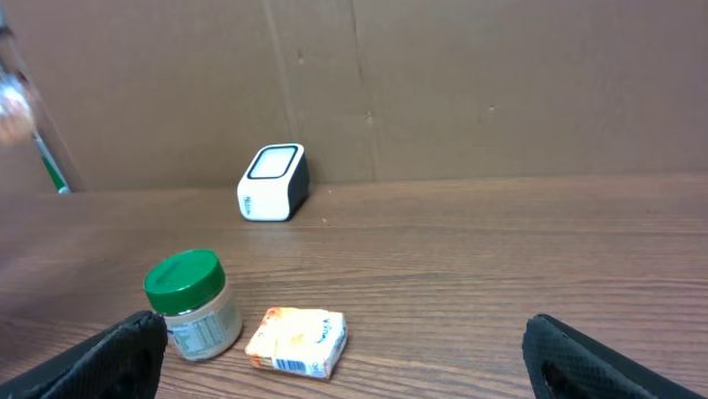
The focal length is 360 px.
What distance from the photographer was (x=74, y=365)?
63 mm

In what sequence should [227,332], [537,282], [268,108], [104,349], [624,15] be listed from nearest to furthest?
[104,349] → [227,332] → [537,282] → [624,15] → [268,108]

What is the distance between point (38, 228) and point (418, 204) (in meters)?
0.738

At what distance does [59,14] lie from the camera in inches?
27.82

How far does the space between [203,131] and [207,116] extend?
3.8 centimetres

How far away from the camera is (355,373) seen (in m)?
0.302

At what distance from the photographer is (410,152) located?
24.49 inches

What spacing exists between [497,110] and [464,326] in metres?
0.357

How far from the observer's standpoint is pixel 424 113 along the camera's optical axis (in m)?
0.586

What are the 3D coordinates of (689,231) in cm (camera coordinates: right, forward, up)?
(37.3, 40.2, -3.6)

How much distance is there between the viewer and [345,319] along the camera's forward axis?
0.360m

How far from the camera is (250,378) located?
1.026ft

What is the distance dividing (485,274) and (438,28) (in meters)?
0.356

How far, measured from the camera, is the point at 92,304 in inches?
17.59

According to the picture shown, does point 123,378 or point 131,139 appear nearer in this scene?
point 123,378

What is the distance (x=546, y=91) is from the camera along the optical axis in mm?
523

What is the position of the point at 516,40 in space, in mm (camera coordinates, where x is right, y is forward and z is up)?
(228, 505, 222)

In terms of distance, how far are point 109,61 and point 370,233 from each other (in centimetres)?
64.9

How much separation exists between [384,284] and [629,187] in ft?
1.249

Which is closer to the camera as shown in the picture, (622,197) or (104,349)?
(104,349)

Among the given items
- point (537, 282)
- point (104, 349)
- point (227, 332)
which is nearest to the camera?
point (104, 349)

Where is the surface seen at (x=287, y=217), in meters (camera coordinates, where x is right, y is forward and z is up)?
(-0.104, 0.568, -0.029)
